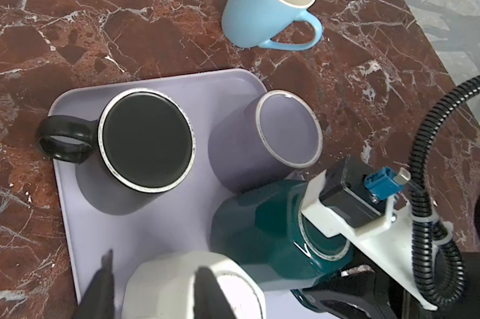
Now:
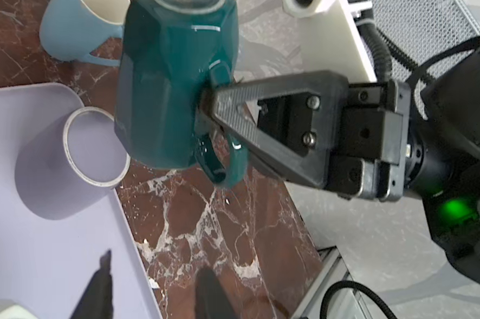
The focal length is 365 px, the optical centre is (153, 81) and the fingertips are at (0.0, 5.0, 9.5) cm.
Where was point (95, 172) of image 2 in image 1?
[287, 152]
